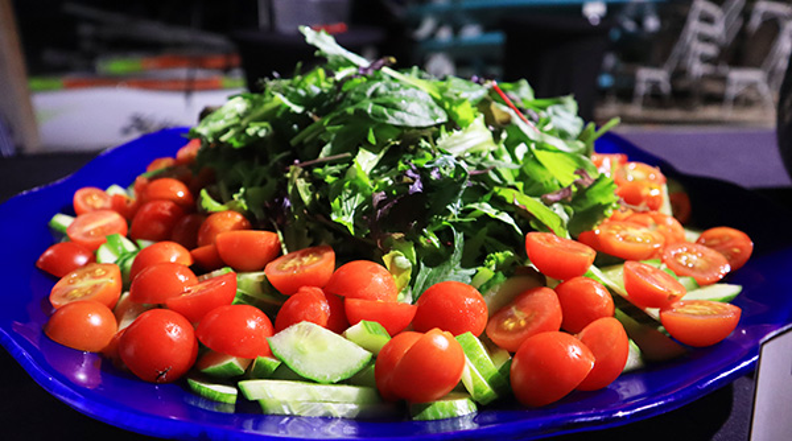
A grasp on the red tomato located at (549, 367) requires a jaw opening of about 0.030 m.
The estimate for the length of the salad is 0.310 m.
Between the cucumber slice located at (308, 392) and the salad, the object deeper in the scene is the salad.
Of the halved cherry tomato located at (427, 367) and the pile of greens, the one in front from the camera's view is the halved cherry tomato.
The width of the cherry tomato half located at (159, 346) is 0.027 m.
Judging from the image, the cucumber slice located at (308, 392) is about 0.050 m long.
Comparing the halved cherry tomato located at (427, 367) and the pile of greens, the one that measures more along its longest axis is the pile of greens.
